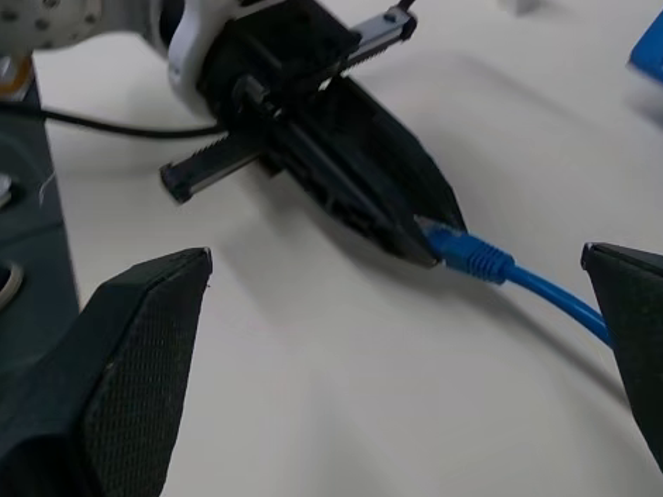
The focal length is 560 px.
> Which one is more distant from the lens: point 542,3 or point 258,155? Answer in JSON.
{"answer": "point 542,3"}
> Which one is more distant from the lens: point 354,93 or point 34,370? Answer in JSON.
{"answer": "point 354,93"}
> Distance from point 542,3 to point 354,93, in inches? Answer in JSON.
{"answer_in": 6.9}
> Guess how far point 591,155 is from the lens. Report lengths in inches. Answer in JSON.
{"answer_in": 9.1}
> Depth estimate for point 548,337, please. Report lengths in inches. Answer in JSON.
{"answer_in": 7.3}
